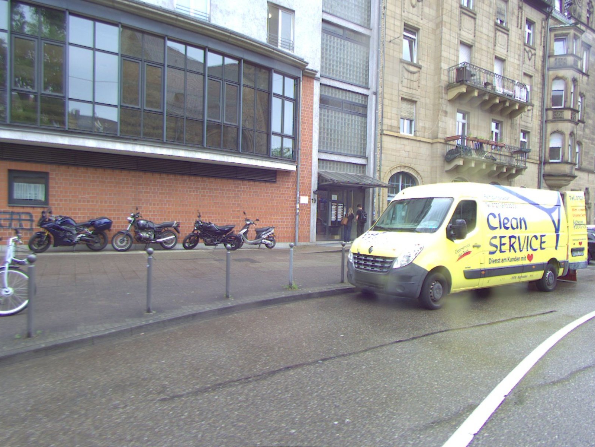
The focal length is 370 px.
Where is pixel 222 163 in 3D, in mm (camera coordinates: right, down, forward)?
(-2892, -2195, 14029)

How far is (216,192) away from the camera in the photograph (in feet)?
45.6

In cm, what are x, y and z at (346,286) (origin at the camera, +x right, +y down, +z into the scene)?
(111, 136, 827)

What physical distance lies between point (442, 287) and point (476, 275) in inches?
43.3

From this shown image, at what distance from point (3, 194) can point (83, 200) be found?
6.68 feet

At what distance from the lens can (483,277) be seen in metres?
7.70

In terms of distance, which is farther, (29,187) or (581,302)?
(29,187)

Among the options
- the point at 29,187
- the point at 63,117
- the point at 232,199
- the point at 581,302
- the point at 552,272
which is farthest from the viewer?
the point at 232,199

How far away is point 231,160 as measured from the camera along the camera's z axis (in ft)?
46.4

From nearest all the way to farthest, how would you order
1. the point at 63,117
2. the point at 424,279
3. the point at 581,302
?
the point at 424,279 → the point at 581,302 → the point at 63,117

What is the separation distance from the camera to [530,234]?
8.69 m

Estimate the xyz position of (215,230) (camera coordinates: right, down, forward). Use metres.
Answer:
(-2.92, 0.23, 12.98)

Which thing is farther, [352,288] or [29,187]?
[29,187]

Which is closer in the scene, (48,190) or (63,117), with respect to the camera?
(63,117)

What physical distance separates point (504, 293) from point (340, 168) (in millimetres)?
10508

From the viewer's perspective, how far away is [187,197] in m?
13.3

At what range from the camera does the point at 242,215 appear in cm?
1432

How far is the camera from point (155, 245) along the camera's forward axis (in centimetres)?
1212

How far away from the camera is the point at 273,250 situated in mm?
12643

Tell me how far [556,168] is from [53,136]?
97.6ft

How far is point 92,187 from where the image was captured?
1171 centimetres

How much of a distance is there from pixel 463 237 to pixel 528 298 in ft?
8.61

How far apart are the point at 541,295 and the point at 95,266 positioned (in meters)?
9.95
